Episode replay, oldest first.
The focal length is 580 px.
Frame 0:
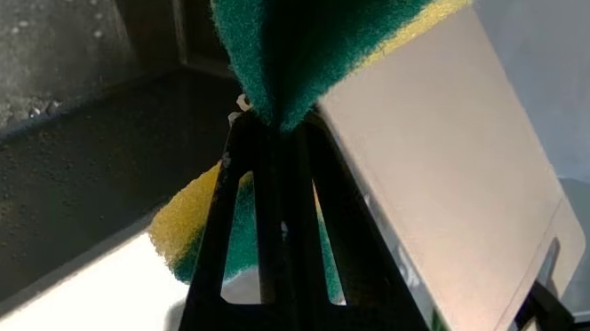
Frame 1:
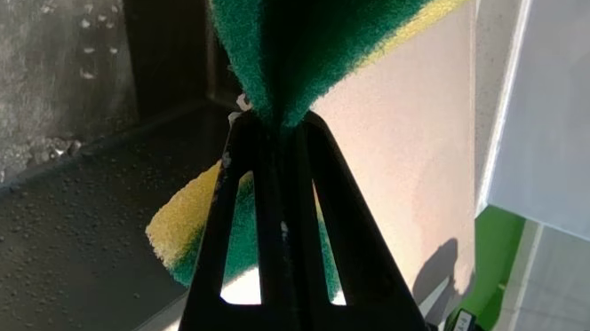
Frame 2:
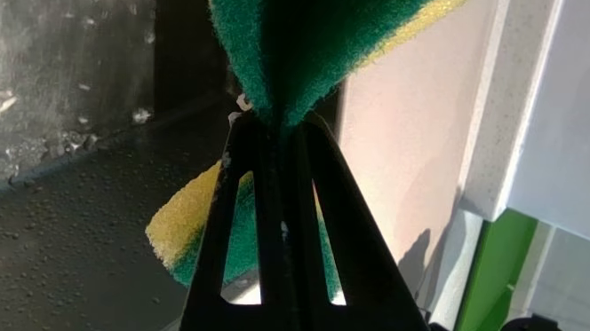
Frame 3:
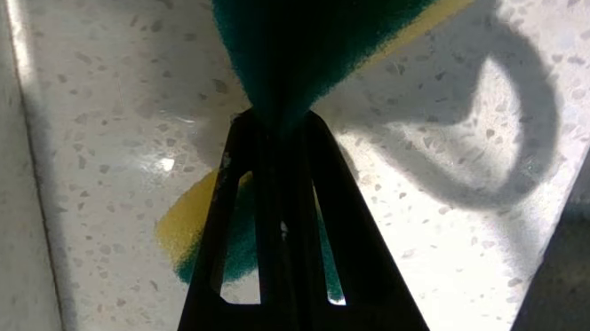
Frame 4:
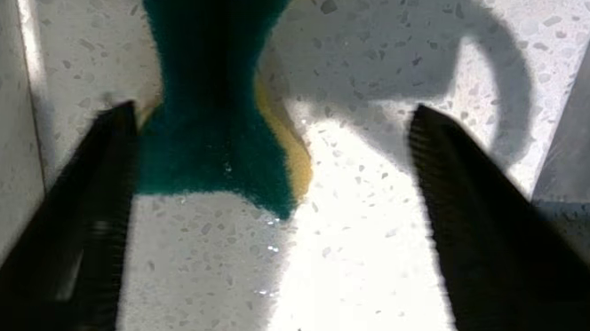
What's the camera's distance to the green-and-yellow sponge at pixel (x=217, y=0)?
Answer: 124 mm
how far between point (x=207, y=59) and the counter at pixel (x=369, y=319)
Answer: 116 mm
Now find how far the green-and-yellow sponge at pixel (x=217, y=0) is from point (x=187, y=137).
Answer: 34 mm
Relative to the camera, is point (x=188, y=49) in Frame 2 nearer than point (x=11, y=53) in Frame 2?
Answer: no
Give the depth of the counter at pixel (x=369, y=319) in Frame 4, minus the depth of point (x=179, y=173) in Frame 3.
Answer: 52 mm
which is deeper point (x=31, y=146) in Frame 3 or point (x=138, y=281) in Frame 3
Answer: point (x=138, y=281) in Frame 3
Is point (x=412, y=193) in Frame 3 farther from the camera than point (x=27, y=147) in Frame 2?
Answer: no
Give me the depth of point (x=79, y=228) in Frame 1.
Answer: 425 mm
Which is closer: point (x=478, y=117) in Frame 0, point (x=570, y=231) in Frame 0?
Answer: point (x=478, y=117) in Frame 0
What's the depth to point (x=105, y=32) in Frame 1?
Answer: 493 mm
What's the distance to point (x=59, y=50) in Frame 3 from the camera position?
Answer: 133 mm
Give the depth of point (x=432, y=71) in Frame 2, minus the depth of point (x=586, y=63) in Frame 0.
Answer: -114 mm
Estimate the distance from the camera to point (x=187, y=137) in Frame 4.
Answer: 140 mm
